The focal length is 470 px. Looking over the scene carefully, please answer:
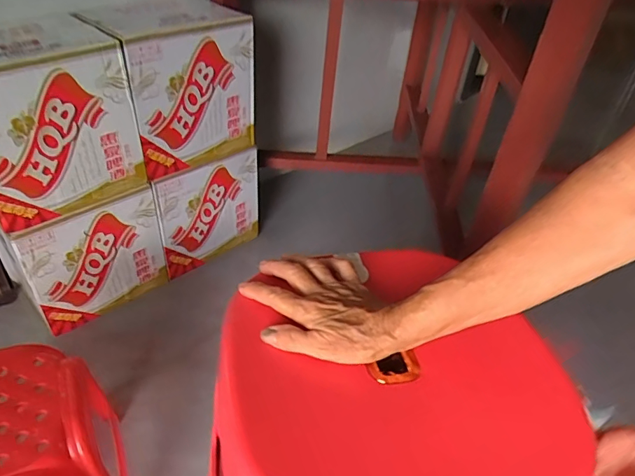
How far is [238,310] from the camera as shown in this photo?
1.415 feet

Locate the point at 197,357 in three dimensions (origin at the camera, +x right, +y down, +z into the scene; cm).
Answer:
(-33.5, 33.1, 127.0)

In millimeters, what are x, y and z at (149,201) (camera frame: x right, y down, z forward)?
(-370, -80, 1020)

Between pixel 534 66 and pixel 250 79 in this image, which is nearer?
pixel 534 66

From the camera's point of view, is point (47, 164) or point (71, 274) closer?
point (47, 164)

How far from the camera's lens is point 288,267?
435 mm

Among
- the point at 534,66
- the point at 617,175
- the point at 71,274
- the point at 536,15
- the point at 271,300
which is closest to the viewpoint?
the point at 617,175

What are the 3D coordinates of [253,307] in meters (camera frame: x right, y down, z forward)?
(-0.059, 0.064, 0.424)

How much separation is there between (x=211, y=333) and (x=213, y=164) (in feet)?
1.538

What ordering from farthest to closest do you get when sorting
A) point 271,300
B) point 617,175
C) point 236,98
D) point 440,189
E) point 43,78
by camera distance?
point 440,189
point 236,98
point 43,78
point 271,300
point 617,175

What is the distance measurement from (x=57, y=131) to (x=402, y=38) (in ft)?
4.577

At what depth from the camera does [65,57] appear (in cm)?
77.2

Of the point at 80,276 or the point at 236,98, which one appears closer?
the point at 80,276

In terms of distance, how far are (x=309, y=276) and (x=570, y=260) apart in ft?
0.672

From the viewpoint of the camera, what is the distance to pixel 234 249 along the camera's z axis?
130.1 cm

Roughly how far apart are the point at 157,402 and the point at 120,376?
12.28 inches

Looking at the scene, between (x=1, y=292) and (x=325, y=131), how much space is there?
0.922 m

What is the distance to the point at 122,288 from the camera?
3.545ft

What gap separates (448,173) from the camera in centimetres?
137.4

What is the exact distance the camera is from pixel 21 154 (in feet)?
2.578

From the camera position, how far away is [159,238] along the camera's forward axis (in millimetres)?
1091

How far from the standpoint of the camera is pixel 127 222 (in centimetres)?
100.4

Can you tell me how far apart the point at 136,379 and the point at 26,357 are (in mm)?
523
